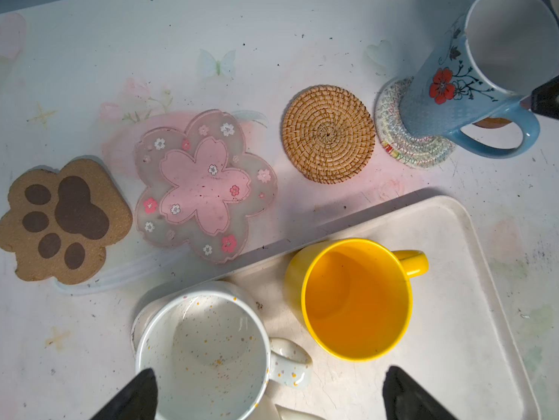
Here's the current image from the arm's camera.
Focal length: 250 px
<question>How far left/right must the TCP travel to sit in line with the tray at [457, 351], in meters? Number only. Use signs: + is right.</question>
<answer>0.207</answer>
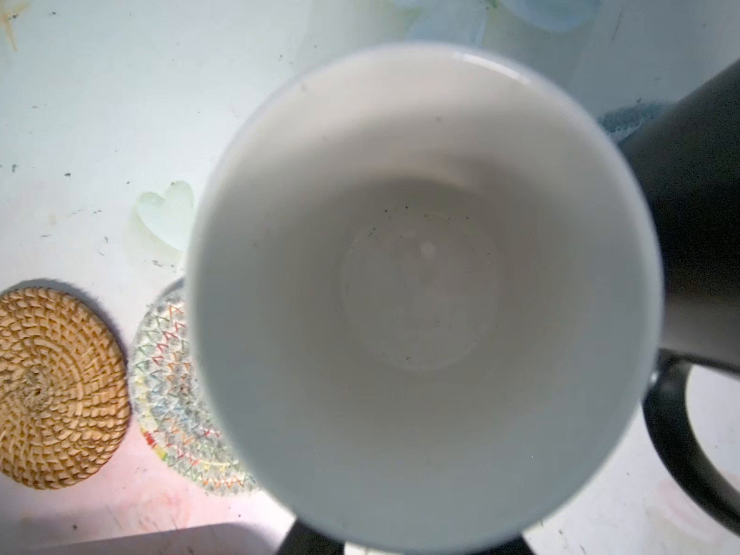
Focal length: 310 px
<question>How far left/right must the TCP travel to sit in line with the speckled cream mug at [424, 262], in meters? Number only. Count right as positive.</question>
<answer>0.013</answer>
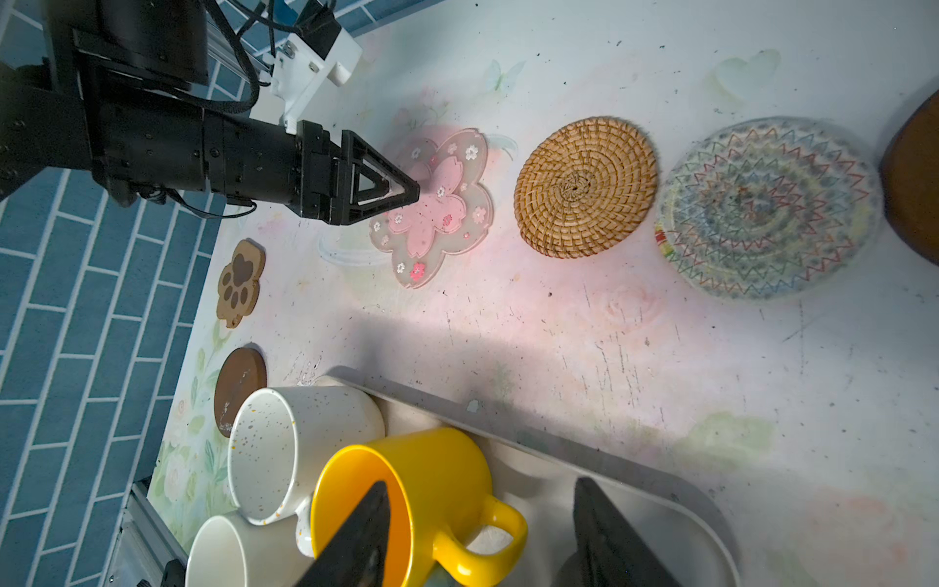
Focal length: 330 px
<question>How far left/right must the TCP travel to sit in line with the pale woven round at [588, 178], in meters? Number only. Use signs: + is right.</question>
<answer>0.088</answer>
